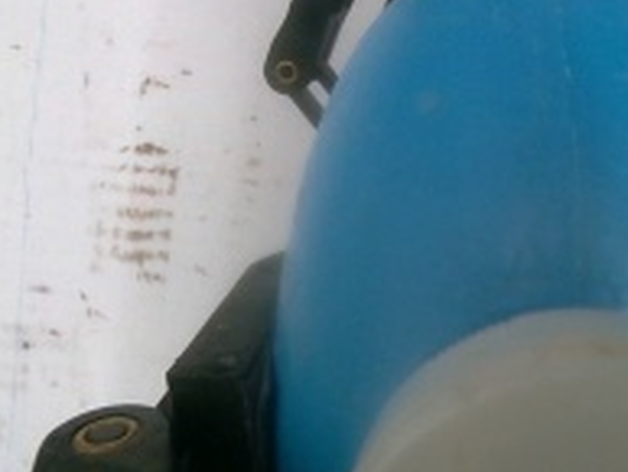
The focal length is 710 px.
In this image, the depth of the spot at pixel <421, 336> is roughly 6.7 cm.
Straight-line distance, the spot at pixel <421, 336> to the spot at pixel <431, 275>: 0.6 cm.
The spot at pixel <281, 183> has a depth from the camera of 37.9 cm.
